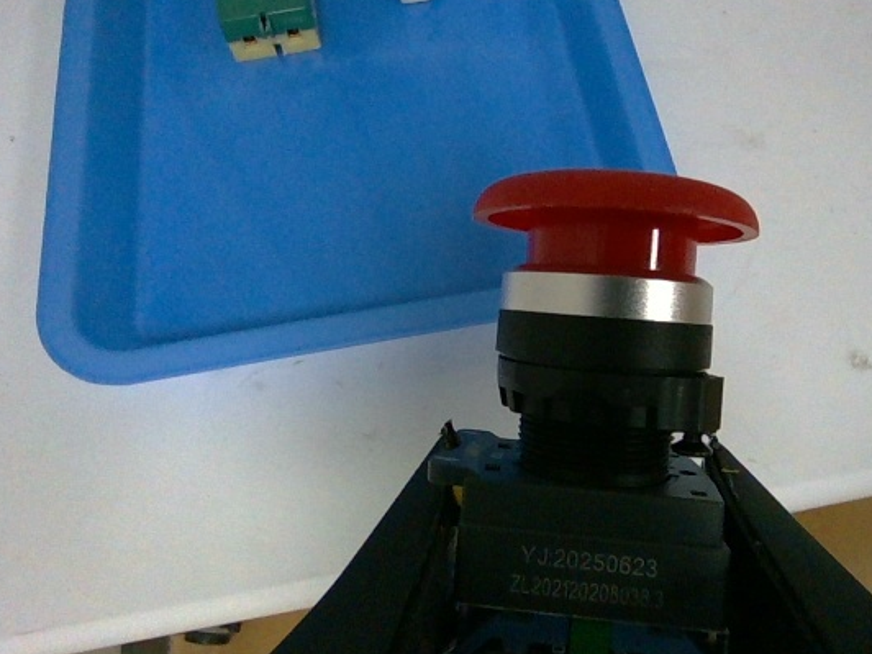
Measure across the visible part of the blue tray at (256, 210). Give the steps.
Actual size ≈ 26.1 cm
Opposite edges: (54, 140), (664, 140)
Size in the image = 664 - 54 = 610 px
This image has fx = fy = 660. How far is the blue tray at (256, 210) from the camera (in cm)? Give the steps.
Distance from the camera = focal length · actual size / size in the image = 660 · 26.1 / 610 = 28.2 cm
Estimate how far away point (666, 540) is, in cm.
7.3
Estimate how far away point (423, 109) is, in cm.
32.2
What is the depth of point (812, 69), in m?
0.343
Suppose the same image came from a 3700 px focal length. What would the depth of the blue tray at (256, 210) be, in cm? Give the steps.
Distance from the camera = focal length · actual size / size in the image = 3700 · 26.1 / 610 = 158.3 cm
